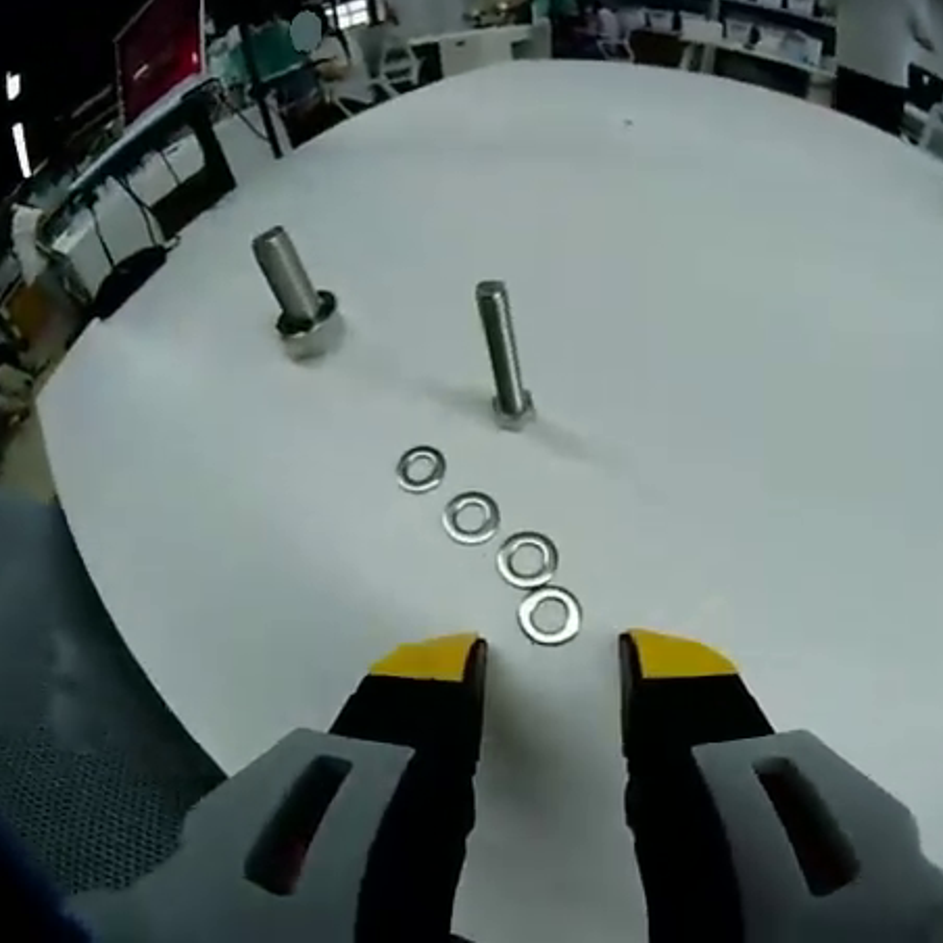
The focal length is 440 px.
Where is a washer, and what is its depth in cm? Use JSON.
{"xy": [526, 541], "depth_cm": 14.3}
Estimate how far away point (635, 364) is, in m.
0.183
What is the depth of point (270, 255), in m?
0.158
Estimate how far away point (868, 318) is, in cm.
19.5
